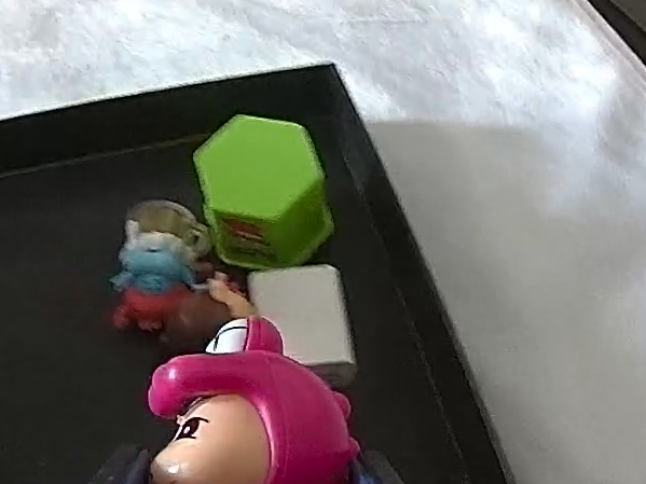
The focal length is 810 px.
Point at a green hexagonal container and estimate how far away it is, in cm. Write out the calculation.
Position in the image: (261, 193)
Edges: (249, 115), (277, 268)
Apparent size = sqrt((277 - 249)**2 + (268 - 115)**2) = 156 px
Physical size ~ 6.3 cm
Depth = focal length * physical size / apparent size = 810 * 6.3 / 156 = 32.7 cm
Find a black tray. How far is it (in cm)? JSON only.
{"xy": [14, 381], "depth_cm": 31.5}
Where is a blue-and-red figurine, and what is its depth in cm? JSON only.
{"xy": [147, 277], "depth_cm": 32.2}
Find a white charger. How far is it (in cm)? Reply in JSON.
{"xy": [304, 310], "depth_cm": 30.9}
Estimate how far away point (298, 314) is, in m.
0.308
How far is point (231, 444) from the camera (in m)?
0.122
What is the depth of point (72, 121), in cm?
38.0
